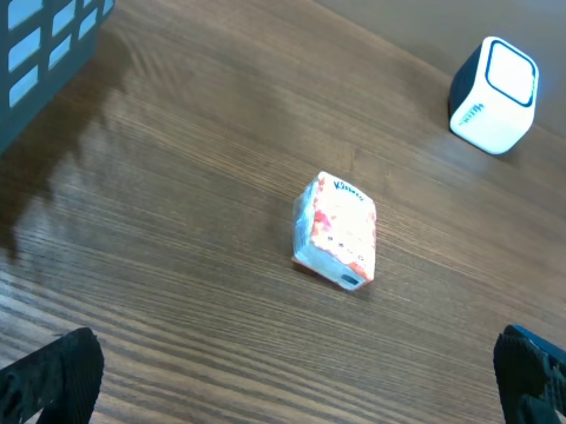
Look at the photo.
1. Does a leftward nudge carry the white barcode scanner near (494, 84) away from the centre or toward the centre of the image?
toward the centre
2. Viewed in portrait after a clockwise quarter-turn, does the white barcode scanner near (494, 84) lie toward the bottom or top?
bottom
